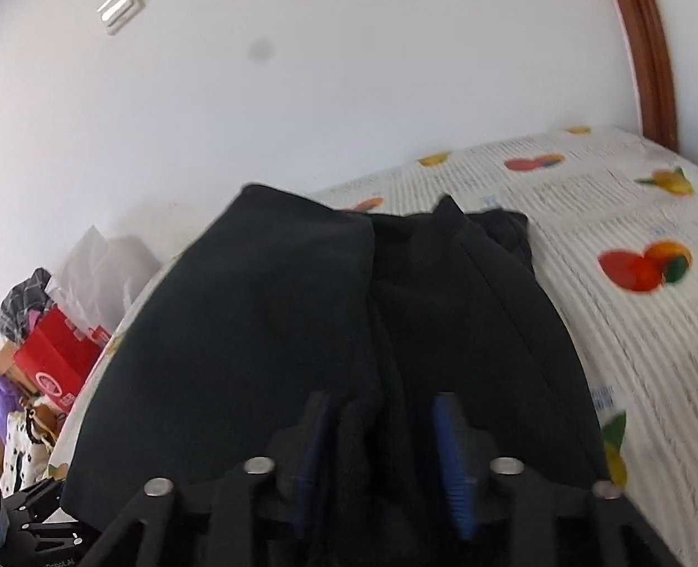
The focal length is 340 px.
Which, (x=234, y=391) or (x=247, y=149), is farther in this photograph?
(x=247, y=149)

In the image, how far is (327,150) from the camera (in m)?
0.57

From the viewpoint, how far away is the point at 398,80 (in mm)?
492

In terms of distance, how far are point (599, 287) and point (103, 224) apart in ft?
3.01

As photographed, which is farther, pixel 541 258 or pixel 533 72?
pixel 533 72

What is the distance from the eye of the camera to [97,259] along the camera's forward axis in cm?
61.3

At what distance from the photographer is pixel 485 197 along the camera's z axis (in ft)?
1.16

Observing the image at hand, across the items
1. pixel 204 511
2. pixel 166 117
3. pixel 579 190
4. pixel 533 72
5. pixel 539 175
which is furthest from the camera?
pixel 166 117

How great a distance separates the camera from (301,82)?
0.50 m

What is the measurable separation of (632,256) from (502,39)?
457 mm

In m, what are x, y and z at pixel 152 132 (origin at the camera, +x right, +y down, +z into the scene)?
(-0.390, -0.303, 0.548)

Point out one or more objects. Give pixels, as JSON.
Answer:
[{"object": "dark garment", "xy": [319, 336]}]

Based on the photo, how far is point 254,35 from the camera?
45.2 centimetres

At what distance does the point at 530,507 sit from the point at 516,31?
645mm

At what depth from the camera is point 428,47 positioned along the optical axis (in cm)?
45.3

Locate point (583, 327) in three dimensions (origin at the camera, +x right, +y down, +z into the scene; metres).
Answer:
(0.144, 0.025, 0.173)

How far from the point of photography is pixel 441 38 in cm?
44.1

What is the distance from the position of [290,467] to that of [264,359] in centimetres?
10.5
